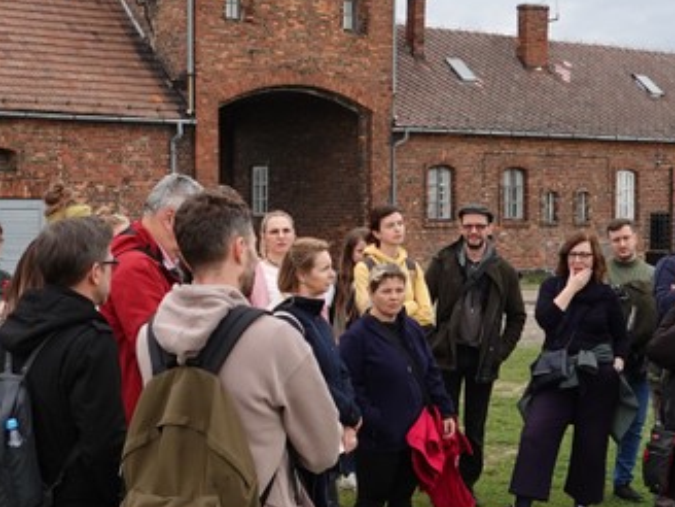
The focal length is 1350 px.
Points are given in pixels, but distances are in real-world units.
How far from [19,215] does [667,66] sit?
74.3ft

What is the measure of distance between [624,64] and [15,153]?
68.0 feet

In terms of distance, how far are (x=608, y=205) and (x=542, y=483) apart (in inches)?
1081

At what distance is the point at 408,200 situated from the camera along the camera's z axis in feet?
98.7

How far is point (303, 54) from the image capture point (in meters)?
25.6

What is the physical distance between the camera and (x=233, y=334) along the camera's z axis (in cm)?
360

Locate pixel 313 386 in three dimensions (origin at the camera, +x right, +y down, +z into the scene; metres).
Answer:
(-0.06, 0.36, 3.70)

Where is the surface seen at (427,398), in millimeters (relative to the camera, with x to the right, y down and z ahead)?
(456, 733, 6870)

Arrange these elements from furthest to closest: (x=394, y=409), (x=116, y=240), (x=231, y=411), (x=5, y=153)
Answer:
(x=5, y=153)
(x=394, y=409)
(x=116, y=240)
(x=231, y=411)

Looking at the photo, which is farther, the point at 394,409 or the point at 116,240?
the point at 394,409

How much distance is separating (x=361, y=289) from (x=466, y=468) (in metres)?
1.43

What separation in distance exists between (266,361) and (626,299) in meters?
5.08

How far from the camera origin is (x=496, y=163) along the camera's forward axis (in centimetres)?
3267

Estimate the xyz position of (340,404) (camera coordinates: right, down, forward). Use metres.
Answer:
(0.02, 0.62, 5.64)

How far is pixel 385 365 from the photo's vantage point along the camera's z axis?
667 centimetres

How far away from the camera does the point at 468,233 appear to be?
8.38 metres

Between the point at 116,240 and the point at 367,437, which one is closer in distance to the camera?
the point at 116,240

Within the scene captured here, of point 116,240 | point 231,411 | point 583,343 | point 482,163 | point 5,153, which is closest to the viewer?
point 231,411

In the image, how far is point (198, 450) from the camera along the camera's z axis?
3508mm

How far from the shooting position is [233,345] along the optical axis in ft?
11.8

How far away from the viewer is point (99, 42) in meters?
25.2

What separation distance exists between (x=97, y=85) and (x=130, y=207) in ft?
7.38

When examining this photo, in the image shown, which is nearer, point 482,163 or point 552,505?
point 552,505
